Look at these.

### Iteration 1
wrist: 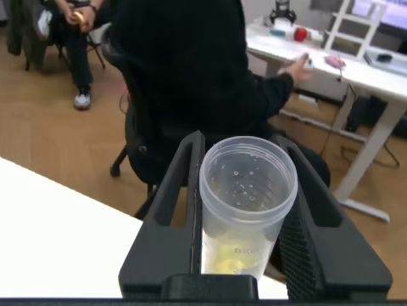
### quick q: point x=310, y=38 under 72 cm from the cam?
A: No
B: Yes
A

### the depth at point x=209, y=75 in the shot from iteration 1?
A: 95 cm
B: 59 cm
B

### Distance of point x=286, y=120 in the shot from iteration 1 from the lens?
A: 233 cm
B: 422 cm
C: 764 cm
A


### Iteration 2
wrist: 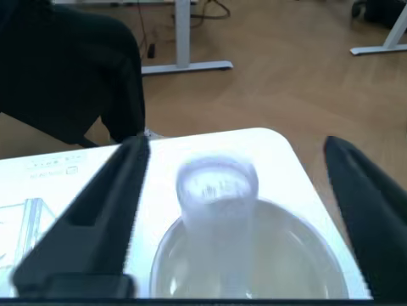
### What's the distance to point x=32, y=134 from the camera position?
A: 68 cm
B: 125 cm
B

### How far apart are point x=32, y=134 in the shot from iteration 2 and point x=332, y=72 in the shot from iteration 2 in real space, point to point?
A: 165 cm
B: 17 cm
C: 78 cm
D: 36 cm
A

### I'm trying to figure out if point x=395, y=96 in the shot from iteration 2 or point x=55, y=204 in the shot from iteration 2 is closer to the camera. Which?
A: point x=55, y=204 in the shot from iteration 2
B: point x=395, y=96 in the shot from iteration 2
A


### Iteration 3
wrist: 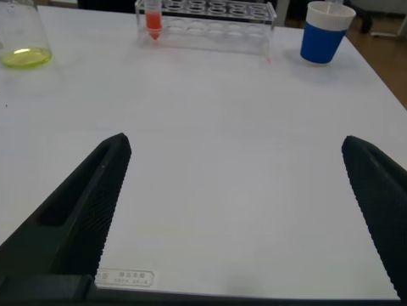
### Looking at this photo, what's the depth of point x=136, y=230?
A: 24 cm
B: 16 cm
A

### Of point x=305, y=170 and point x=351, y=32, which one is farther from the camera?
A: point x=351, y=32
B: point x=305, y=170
A

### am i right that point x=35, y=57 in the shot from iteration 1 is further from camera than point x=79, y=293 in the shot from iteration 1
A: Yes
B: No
A

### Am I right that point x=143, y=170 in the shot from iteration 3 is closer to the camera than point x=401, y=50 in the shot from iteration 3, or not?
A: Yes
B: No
A

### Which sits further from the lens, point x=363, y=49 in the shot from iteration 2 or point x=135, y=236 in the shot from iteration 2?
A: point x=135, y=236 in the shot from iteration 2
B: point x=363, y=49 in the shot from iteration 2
B

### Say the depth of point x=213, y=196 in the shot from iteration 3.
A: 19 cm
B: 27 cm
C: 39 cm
B

